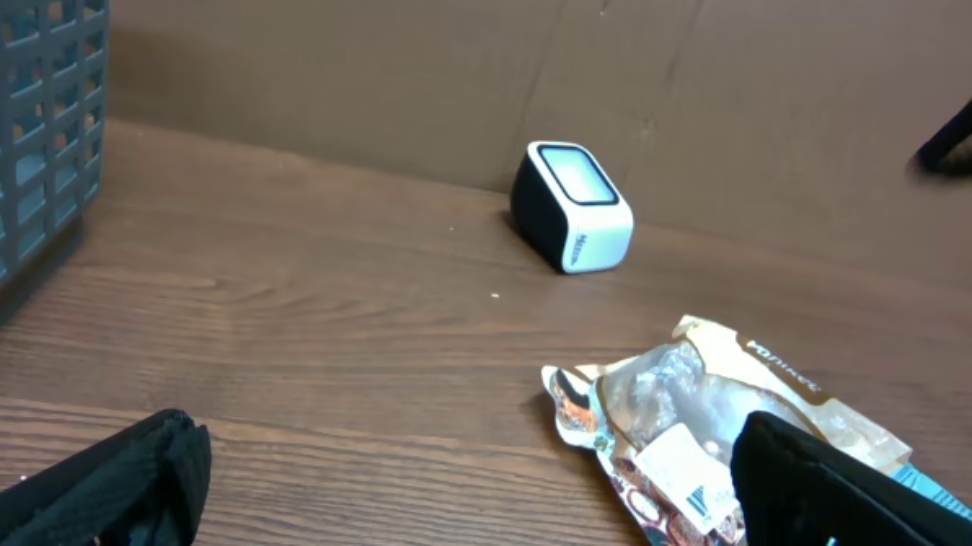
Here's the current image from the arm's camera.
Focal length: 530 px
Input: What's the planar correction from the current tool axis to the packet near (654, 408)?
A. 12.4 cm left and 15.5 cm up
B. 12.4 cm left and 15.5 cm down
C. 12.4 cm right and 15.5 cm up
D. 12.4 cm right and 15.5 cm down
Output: D
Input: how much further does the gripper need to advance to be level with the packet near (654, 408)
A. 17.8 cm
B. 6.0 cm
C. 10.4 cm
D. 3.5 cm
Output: A
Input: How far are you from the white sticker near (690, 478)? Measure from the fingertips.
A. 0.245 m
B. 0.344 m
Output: A
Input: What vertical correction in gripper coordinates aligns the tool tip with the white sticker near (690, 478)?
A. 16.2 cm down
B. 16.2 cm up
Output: A
